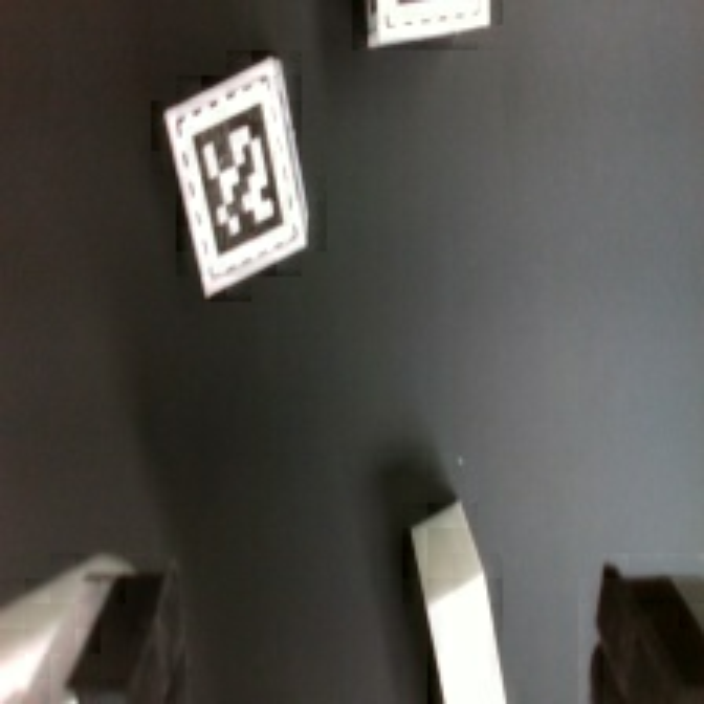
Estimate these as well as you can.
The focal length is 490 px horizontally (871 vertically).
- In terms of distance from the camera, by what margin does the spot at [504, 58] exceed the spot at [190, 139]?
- 3.2 cm
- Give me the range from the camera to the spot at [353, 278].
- 17.9 cm
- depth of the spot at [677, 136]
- 17.9 cm
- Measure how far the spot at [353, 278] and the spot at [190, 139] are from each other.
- 6.4 cm
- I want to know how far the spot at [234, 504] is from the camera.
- 19.0 cm
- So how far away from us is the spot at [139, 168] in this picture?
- 16.7 cm
